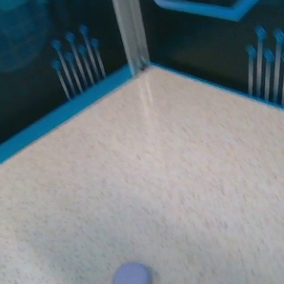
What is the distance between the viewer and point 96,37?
89.0cm

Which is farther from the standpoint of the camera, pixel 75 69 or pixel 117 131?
pixel 75 69

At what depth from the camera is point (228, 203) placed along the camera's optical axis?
55.3 centimetres

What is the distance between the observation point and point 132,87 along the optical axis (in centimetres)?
87.2

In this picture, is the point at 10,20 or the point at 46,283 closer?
the point at 46,283

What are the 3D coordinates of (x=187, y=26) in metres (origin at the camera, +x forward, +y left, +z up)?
(0.813, -0.094, 0.243)

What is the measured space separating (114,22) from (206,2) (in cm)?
25.5

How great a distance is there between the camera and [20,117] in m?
0.827

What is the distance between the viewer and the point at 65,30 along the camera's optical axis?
2.720ft

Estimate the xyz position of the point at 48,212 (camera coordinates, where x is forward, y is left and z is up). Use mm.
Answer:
(606, 156, -118)

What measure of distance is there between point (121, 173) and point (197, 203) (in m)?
0.151

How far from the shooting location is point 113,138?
0.730 m

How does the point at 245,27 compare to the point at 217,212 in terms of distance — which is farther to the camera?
the point at 245,27

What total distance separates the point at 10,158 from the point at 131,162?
25.9 centimetres

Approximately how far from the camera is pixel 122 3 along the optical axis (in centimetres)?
88.1

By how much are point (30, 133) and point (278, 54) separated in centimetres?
52.6

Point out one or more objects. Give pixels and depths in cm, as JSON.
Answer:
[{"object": "table", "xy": [245, 195], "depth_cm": 55.8}]

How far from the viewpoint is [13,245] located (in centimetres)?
56.5
